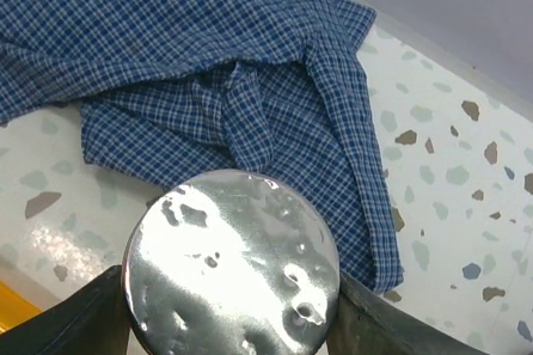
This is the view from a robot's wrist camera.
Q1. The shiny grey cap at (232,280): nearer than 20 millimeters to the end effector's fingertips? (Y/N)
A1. N

